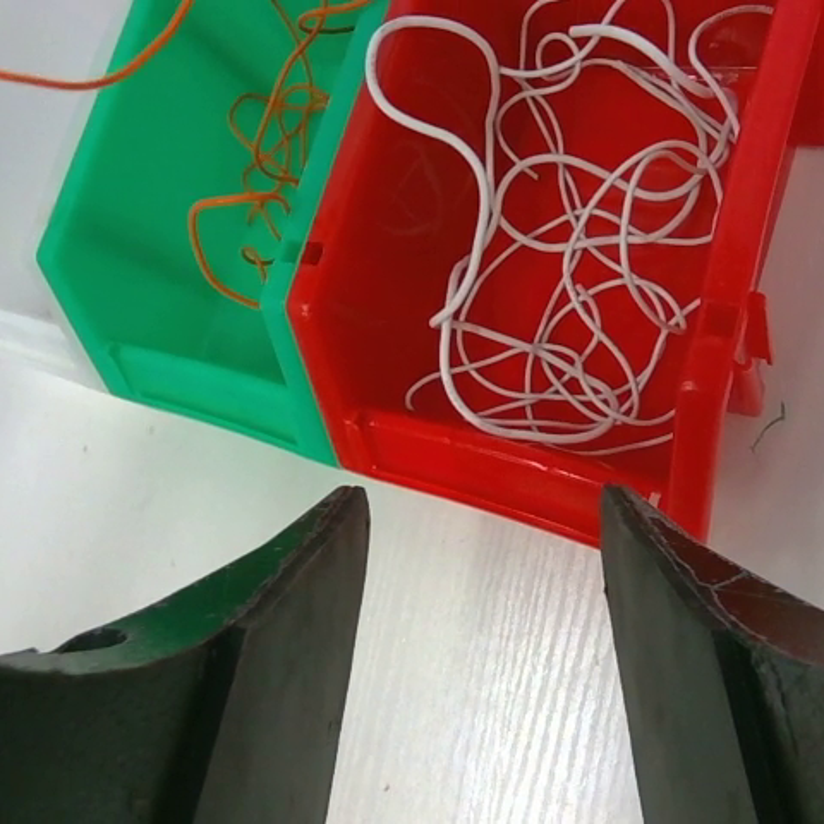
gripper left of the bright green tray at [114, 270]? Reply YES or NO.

NO

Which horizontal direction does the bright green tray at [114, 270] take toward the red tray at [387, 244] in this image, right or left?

right

